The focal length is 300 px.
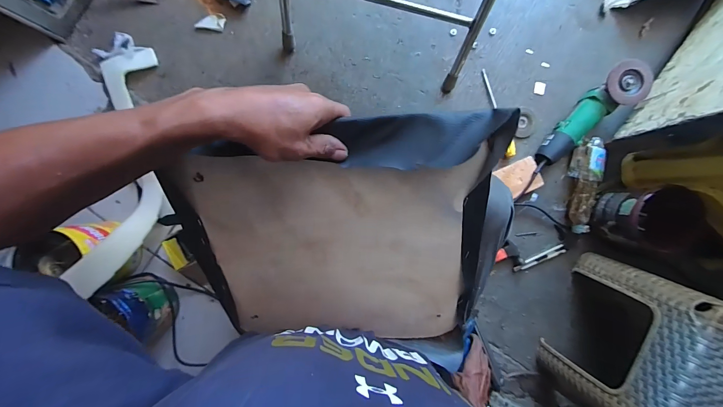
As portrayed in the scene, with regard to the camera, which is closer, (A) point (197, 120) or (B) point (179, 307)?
(A) point (197, 120)

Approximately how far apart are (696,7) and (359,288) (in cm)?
102.3

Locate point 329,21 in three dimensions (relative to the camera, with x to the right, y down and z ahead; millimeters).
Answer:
(-78, -450, 748)

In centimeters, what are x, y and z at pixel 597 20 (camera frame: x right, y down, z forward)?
(57.4, -44.6, 73.8)

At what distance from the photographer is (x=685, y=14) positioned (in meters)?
0.721

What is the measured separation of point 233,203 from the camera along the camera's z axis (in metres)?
0.367

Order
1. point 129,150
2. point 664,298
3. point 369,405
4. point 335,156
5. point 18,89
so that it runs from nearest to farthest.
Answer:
point 129,150
point 369,405
point 335,156
point 664,298
point 18,89

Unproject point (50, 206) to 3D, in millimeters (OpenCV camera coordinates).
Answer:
(-230, 2, 225)

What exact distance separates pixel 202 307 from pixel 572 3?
119.6cm

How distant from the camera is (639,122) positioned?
65.4cm

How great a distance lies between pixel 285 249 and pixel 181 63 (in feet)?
2.066

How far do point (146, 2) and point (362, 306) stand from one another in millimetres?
886

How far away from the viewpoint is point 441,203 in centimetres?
36.8

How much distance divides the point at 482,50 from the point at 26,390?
88.8cm

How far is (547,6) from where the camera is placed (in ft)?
2.425

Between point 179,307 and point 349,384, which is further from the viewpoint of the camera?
point 179,307

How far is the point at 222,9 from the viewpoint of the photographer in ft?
2.413

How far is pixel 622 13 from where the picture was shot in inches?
28.64

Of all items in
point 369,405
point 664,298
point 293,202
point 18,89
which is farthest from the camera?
point 18,89

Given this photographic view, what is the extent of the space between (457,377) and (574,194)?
20.24 inches

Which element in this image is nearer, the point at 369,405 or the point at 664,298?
the point at 369,405

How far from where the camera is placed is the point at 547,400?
793 millimetres

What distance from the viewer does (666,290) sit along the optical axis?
576mm
